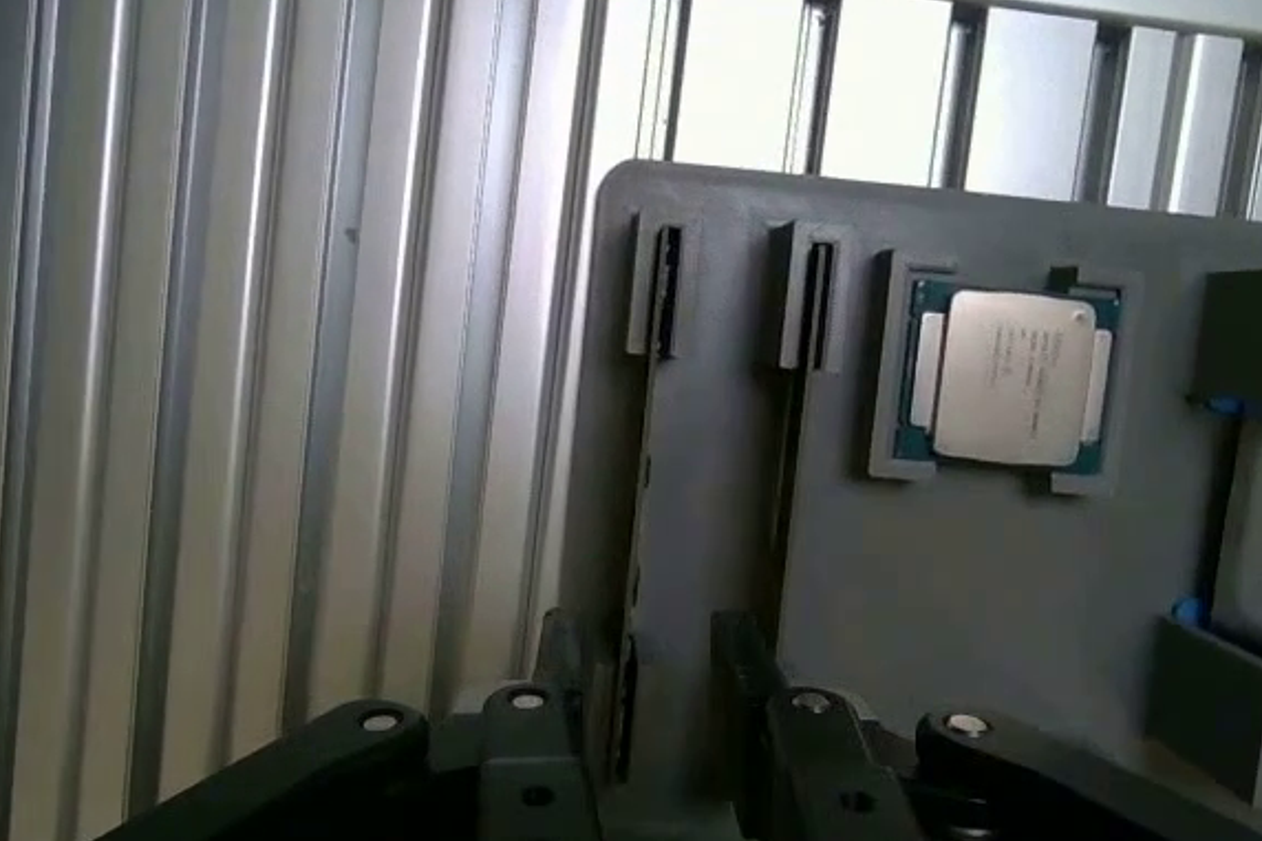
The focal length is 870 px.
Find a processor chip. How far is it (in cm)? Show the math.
Position in the image: (1018, 349)
Opposite edges: (1006, 461), (1025, 295)
Apparent size = √((1025 - 1006)² + (461 - 295)²) = 167 px
True size ≈ 4.2 cm
Depth = focal length · true size / apparent size = 870 · 4.2 / 167 = 21.9 cm
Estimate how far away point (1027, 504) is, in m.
0.230
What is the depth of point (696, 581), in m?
0.230
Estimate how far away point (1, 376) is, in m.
0.230
